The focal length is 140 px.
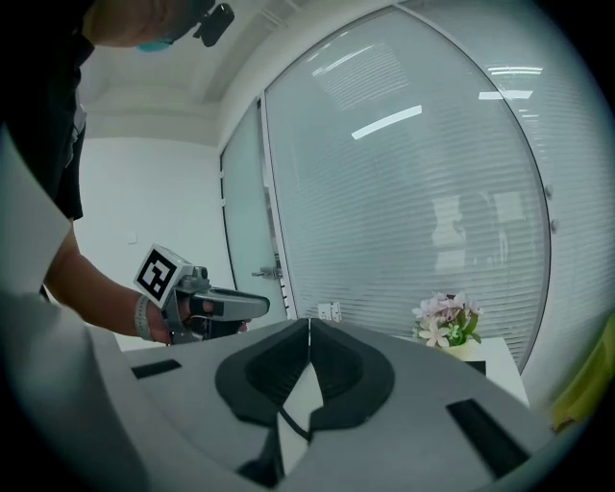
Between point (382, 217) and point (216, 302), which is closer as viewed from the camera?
point (216, 302)

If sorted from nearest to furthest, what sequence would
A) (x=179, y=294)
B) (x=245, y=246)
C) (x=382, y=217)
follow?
(x=179, y=294)
(x=382, y=217)
(x=245, y=246)

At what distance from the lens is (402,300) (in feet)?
1.467

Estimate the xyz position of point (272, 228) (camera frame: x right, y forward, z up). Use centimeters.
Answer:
(-21.0, 82.2, 10.2)

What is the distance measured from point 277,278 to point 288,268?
96 millimetres

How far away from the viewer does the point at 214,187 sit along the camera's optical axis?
1.414m

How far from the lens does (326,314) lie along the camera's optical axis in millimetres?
559

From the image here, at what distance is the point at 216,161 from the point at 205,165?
15.8cm

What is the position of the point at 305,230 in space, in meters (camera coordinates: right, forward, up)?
(-0.017, 0.695, 0.076)

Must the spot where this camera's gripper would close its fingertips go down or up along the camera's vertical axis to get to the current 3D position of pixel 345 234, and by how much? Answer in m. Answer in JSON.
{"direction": "up", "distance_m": 0.096}

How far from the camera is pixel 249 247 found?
1.066m

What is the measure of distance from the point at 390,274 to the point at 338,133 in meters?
0.595

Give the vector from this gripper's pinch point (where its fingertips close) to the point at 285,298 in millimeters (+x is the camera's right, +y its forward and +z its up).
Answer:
(-128, 722, -260)

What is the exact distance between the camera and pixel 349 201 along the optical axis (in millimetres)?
535

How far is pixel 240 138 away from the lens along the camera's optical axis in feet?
3.432

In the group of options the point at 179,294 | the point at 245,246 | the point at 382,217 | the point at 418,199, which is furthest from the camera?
the point at 245,246

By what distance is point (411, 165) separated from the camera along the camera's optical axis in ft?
1.219

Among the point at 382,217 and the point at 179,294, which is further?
the point at 382,217

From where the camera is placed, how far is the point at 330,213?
0.597 m

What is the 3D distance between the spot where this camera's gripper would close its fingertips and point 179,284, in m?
0.173

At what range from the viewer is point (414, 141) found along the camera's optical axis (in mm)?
345

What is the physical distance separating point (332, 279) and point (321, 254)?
12.2cm

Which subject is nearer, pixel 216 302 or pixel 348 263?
pixel 216 302

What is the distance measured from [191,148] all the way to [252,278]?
1659mm

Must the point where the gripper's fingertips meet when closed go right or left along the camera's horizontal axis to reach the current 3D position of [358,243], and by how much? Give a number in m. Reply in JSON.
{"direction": "right", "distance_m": 0.197}

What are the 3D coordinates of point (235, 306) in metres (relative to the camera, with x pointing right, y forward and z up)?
(-0.098, 0.176, -0.081)

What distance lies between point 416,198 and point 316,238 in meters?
0.425
